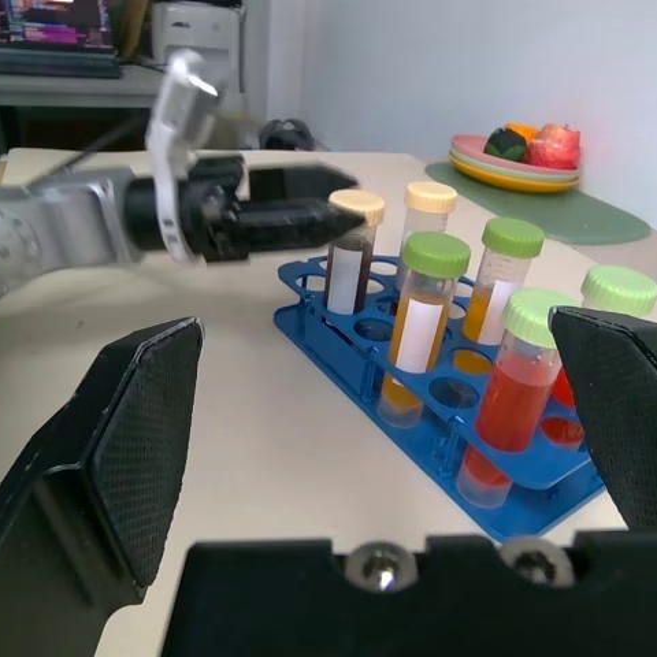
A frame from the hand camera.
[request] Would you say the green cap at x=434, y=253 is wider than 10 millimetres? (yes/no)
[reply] Yes
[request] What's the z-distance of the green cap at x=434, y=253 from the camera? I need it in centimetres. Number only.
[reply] 28.0
